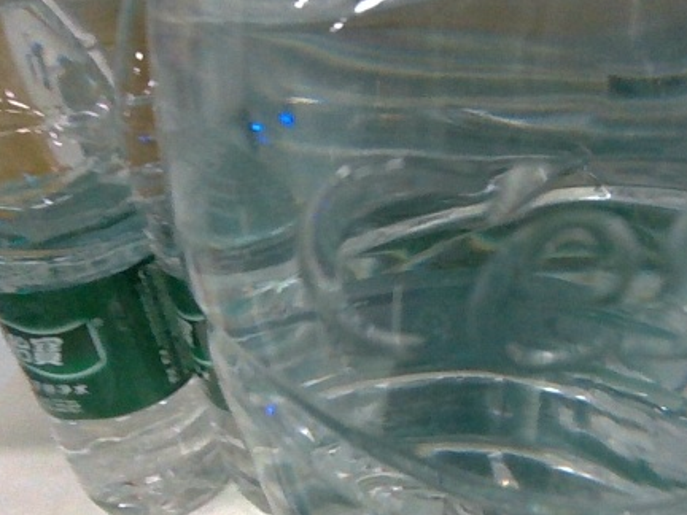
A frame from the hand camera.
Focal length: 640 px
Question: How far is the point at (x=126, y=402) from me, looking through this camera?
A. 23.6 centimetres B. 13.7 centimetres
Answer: A

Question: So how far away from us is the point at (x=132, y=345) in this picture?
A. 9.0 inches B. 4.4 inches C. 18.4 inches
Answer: A

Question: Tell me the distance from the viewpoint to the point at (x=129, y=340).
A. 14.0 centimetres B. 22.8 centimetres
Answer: B

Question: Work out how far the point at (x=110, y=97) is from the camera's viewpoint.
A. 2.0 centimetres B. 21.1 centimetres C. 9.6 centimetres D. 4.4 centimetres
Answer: B

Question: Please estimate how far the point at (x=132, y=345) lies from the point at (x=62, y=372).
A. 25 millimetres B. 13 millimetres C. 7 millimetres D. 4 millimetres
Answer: A

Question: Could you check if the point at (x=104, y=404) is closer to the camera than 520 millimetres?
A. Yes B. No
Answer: A

